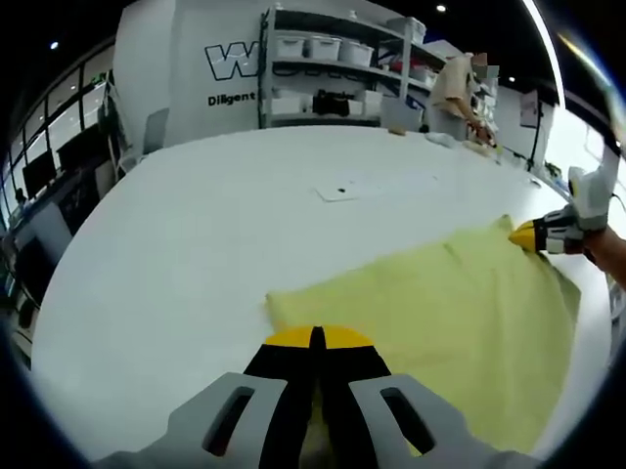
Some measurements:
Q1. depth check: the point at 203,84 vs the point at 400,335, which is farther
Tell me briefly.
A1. Farther: the point at 203,84

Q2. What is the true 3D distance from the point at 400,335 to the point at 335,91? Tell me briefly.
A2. About 276.8 cm.

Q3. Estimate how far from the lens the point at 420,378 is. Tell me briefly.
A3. About 8.8 cm from the camera.

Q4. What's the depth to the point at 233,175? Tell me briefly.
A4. Roughly 32.4 cm.

